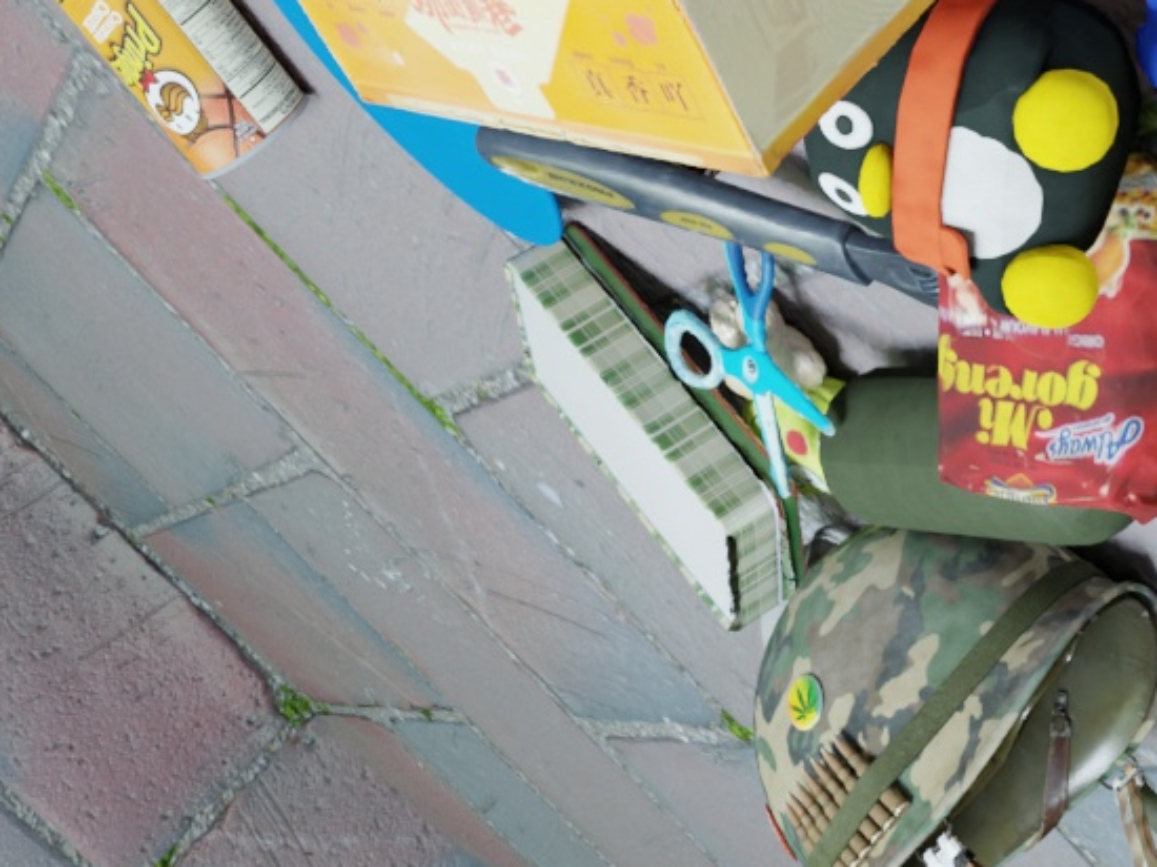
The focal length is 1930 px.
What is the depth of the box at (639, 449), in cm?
97.6
